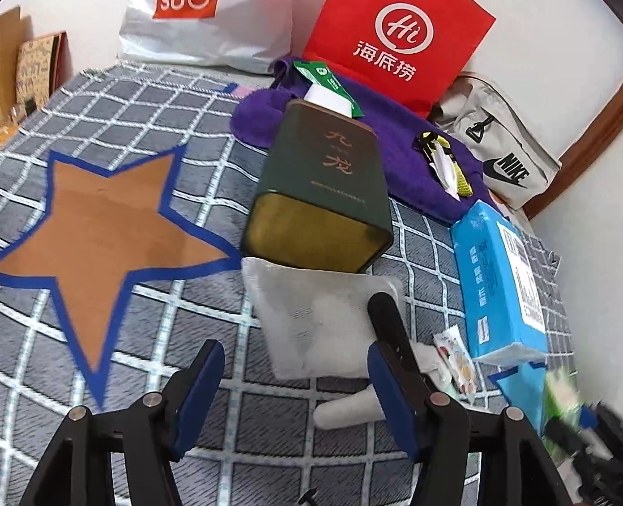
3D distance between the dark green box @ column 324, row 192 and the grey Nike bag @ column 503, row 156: 46.6 cm.
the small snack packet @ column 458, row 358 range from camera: 17.0 cm.
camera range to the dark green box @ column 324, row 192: 14.0 cm.
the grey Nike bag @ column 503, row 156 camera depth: 40.1 cm.
